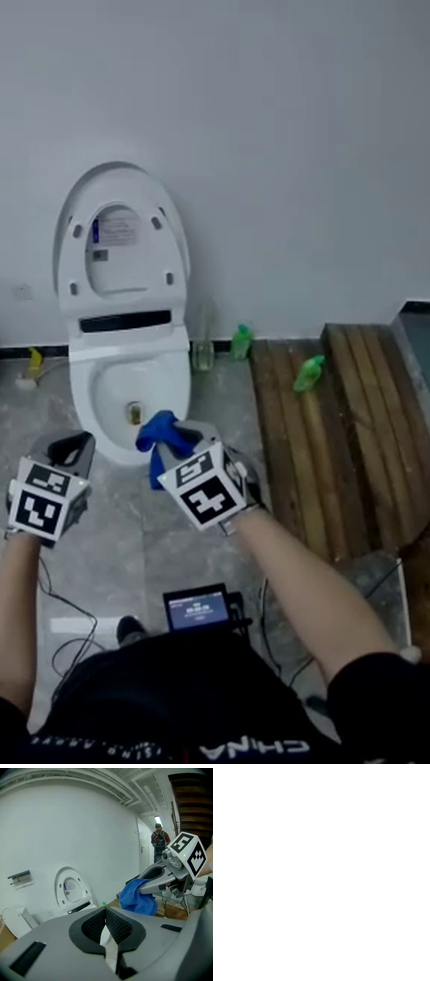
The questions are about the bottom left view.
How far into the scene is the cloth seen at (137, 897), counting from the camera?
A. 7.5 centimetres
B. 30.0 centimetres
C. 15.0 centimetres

C

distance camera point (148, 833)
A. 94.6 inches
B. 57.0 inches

A

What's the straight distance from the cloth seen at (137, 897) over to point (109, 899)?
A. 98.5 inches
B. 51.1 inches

B

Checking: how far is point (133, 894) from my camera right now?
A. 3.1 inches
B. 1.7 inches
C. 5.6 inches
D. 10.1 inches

C

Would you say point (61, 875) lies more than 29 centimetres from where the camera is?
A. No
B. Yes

B

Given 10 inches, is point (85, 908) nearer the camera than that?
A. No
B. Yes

A

